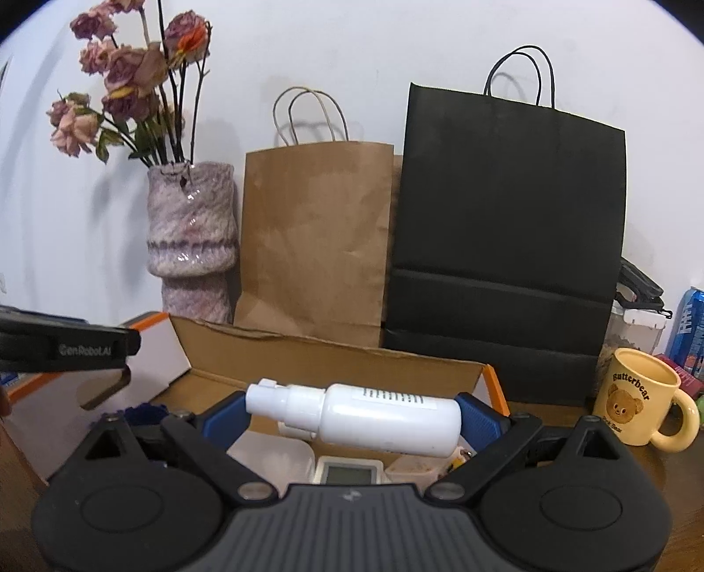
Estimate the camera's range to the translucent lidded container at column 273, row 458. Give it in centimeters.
18.3 centimeters
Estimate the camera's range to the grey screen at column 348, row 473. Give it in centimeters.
20.9 centimeters
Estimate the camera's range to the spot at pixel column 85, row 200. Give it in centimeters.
52.7 centimeters
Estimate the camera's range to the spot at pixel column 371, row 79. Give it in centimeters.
36.1 centimeters
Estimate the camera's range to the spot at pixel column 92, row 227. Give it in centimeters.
54.3 centimeters
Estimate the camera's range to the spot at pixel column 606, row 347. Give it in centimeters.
30.4 centimeters
